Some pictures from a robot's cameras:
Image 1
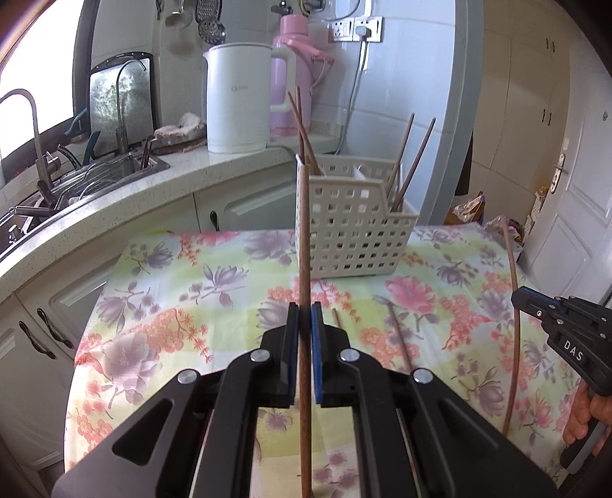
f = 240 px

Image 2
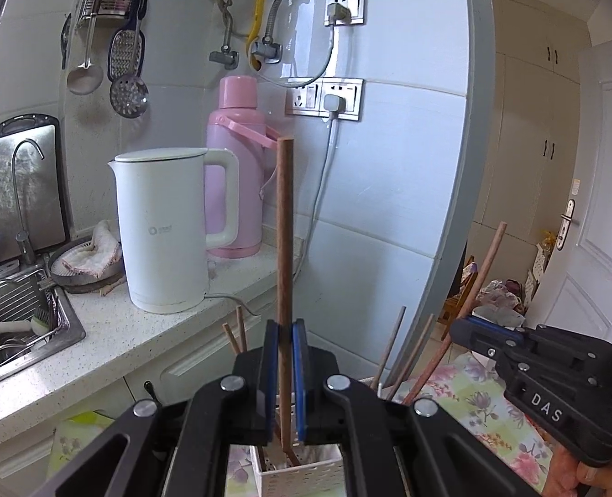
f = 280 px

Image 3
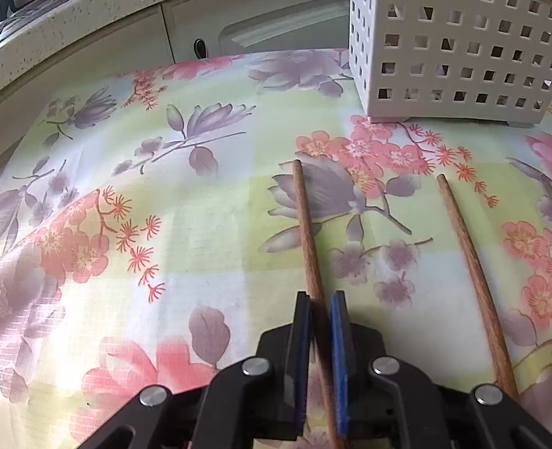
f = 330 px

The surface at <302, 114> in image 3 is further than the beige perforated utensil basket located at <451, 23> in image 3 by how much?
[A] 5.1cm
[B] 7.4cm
B
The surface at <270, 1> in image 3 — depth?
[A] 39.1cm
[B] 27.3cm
A
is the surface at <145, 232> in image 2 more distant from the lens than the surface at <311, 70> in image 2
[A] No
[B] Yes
A
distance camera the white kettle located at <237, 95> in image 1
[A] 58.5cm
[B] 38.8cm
B
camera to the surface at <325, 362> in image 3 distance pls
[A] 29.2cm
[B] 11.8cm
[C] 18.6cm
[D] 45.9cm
B
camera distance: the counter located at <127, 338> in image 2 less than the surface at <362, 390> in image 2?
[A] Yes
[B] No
B
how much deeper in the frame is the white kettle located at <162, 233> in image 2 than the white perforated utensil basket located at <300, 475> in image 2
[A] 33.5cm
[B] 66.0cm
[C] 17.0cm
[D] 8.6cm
C
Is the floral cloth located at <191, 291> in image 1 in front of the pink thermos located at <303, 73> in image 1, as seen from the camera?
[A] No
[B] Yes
B
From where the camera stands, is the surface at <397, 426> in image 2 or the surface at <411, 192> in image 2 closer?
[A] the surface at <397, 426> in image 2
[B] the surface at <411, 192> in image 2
A
